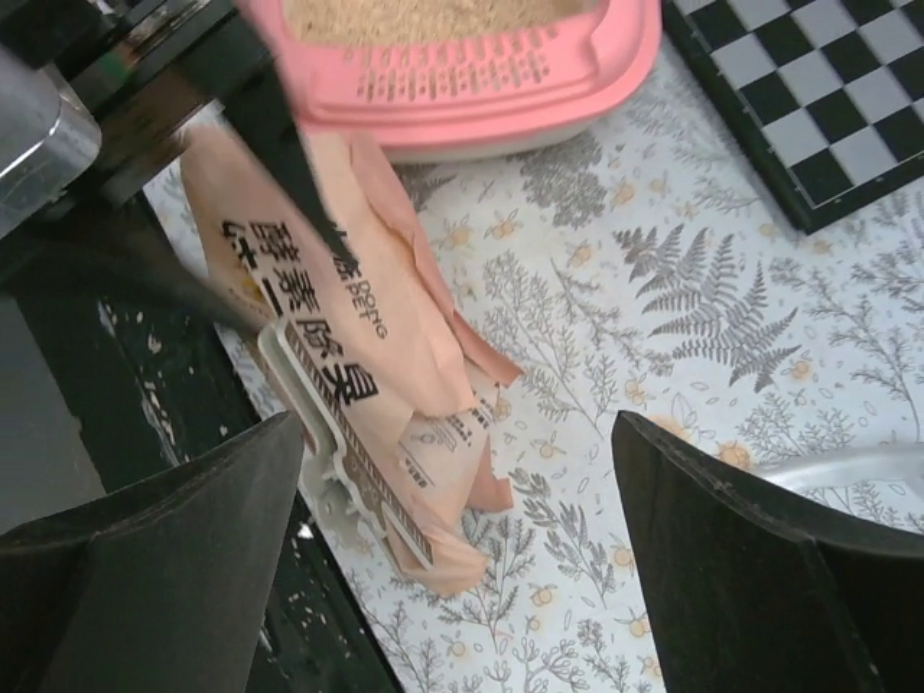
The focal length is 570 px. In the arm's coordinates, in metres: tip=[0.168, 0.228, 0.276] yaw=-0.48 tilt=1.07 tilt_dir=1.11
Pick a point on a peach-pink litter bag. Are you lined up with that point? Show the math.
Peach-pink litter bag: pixel (393, 324)
Where the gripper would land, going straight down: (473, 446)
Offset right in the image ≈ -0.041 m
Offset up in the image ≈ 0.063 m
Image right, in the arm's axes = (cos(yaw), sin(yaw)) = (cos(-0.48), sin(-0.48)) = (0.887, -0.462)
Image up, in the arm's axes = (-sin(yaw), cos(yaw)) = (0.462, 0.887)
Move = offset right × image right + offset up × image up = -0.041 × (0.887, -0.462) + 0.063 × (0.462, 0.887) = (-0.007, 0.075) m
Goal = tip + move = (0.168, 0.228) + (-0.007, 0.075) = (0.161, 0.303) m
Length of the move = √((-0.007)² + 0.075²) = 0.075 m
Lined up (within 0.02 m)? 0.075 ≥ 0.02, so no
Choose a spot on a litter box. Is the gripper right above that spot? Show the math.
Litter box: pixel (511, 93)
Where the gripper would land, going straight down: (473, 446)
Offset right in the image ≈ 0.026 m
Offset up in the image ≈ 0.215 m
Image right, in the arm's axes = (cos(yaw), sin(yaw)) = (cos(-0.48), sin(-0.48)) = (0.887, -0.462)
Image up, in the arm's axes = (-sin(yaw), cos(yaw)) = (0.462, 0.887)
Move = offset right × image right + offset up × image up = 0.026 × (0.887, -0.462) + 0.215 × (0.462, 0.887) = (0.122, 0.179) m
Goal = tip + move = (0.168, 0.228) + (0.122, 0.179) = (0.290, 0.407) m
Length of the move = √(0.122² + 0.179²) = 0.217 m
Lined up (within 0.02 m)? 0.217 ≥ 0.02, so no
